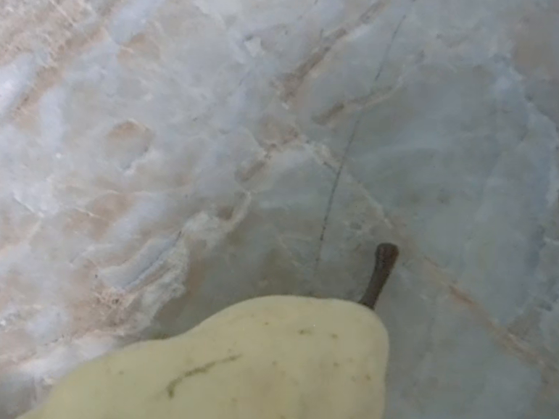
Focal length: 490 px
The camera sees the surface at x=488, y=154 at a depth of 4.9 inches.
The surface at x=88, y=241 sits 4.6 inches from the camera.
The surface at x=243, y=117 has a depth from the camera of 4.9 inches.
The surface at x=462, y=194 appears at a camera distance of 4.9 inches.
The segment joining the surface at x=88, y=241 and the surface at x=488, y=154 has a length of 3.8 inches.
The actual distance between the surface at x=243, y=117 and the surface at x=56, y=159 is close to 1.9 inches.
